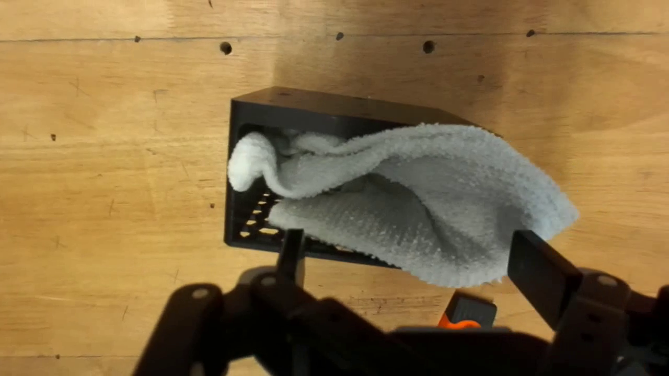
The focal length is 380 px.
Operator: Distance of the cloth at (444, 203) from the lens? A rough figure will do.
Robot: 19 cm
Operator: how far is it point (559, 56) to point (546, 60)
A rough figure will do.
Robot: 1 cm
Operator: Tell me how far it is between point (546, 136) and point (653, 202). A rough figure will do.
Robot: 12 cm
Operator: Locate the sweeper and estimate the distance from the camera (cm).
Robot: I can't see the sweeper here.
